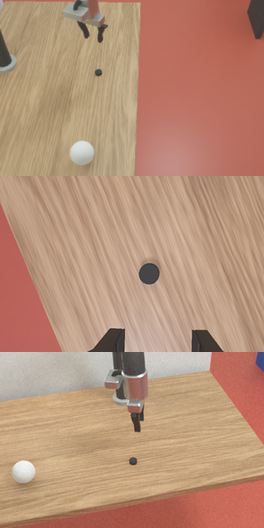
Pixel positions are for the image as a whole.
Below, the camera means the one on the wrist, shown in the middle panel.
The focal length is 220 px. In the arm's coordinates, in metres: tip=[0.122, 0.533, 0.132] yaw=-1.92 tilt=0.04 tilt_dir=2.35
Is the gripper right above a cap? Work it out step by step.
Cap: at (149, 273)
Going straight down, the gripper lands at: (161, 290)
Offset right in the picture ≈ -0.015 m
Offset up in the picture ≈ 0.024 m
Picture right, in the arm's axes = (cos(yaw), sin(yaw)) = (cos(-1.92), sin(-1.92)) = (-0.342, -0.940)
Picture up, in the arm's axes = (-sin(yaw), cos(yaw)) = (0.940, -0.342)
Move = offset right × picture right + offset up × picture up = -0.015 × (-0.342, -0.940) + 0.024 × (0.940, -0.342) = (0.028, 0.006) m
Target = tip + move = (0.122, 0.533) + (0.028, 0.006) = (0.150, 0.539) m
Length of the move = √(0.028² + 0.006²) = 0.029 m
Lined up (within 0.02 m)? 0.029 ≥ 0.02, so no
